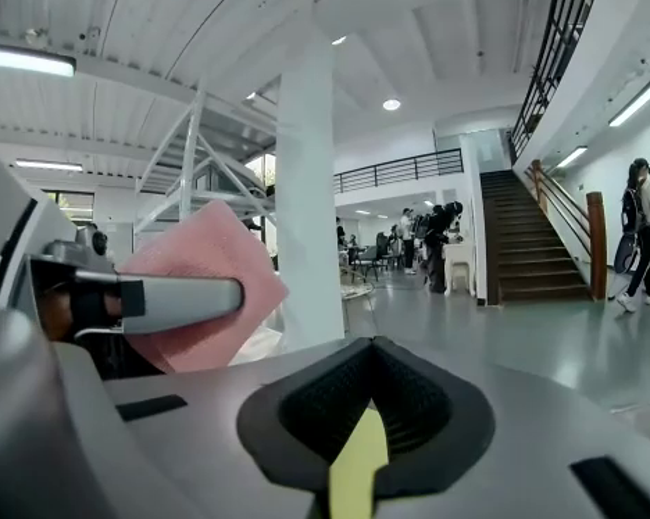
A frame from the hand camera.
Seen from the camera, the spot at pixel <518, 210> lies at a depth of 288 cm.
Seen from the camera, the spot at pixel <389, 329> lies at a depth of 202 cm.
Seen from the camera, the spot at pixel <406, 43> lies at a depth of 316 cm.
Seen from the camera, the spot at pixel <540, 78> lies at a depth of 151 cm.
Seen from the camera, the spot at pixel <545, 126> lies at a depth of 175 cm.
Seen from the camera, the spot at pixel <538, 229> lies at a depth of 233 cm.
